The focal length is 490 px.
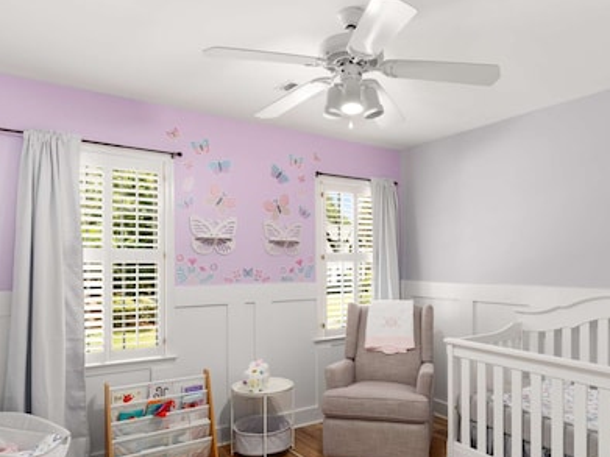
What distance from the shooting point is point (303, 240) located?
3.87m

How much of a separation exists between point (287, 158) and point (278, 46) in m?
1.46

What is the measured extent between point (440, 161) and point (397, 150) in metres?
0.54

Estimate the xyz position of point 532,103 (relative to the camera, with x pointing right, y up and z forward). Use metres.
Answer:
(1.50, 0.81, 3.13)

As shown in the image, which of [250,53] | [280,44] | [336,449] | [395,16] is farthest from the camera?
[336,449]

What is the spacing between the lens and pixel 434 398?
396 centimetres

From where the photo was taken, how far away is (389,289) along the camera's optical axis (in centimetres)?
412

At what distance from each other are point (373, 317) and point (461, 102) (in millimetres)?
1609

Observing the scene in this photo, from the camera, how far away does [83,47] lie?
8.32ft

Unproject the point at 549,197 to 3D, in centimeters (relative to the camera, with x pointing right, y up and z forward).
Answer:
(165, 21, 315)

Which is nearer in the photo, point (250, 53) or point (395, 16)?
point (395, 16)

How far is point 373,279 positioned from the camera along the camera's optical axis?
416cm

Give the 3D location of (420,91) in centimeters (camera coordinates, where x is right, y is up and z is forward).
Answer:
(70, 82, 295)

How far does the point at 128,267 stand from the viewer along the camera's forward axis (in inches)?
127

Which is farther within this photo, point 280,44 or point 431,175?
point 431,175

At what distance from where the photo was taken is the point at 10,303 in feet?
9.34

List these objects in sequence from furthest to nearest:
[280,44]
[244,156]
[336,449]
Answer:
1. [244,156]
2. [336,449]
3. [280,44]

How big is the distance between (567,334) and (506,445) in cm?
84

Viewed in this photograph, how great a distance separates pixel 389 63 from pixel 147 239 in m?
2.04

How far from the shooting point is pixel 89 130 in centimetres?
314

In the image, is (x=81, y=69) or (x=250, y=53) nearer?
(x=250, y=53)

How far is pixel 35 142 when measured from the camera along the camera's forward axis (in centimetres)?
293

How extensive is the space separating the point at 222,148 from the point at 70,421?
1.98 metres
